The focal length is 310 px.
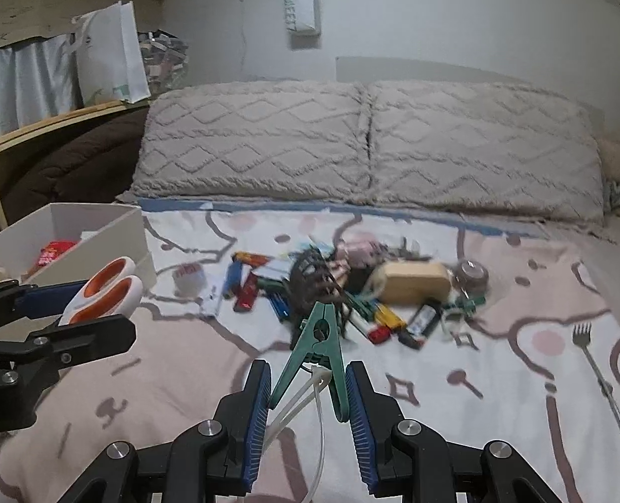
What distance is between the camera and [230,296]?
356 millimetres

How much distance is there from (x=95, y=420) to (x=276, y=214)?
40.7cm

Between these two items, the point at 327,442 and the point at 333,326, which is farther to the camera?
the point at 327,442

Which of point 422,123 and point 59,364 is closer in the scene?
point 59,364

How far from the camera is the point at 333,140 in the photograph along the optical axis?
0.712 meters

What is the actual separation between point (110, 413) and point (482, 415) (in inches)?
12.30

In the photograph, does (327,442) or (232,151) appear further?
(232,151)

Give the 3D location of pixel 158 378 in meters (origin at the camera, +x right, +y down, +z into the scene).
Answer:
(-0.141, 0.113, 0.242)

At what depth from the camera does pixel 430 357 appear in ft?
0.833

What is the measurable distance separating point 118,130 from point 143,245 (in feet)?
1.911

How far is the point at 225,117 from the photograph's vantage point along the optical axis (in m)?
0.744

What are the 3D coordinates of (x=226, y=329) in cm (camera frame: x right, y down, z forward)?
(-8.7, 7.9, 30.4)

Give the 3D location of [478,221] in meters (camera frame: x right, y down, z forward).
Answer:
(0.351, -0.072, 0.579)

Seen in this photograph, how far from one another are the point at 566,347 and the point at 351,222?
34.8cm

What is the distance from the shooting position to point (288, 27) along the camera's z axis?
93.2 cm

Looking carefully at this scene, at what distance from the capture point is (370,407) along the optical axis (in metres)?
0.083

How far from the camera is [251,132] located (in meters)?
0.726

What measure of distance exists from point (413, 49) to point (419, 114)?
0.512 metres

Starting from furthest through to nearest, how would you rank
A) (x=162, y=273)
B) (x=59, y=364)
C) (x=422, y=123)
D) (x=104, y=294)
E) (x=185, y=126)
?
(x=185, y=126) > (x=422, y=123) > (x=162, y=273) > (x=104, y=294) > (x=59, y=364)

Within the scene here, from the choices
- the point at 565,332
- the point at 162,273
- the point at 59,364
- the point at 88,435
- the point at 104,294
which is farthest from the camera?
the point at 162,273

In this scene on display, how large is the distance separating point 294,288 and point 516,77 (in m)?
1.221

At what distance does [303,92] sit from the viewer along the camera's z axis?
2.441 feet

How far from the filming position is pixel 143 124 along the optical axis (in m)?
0.803
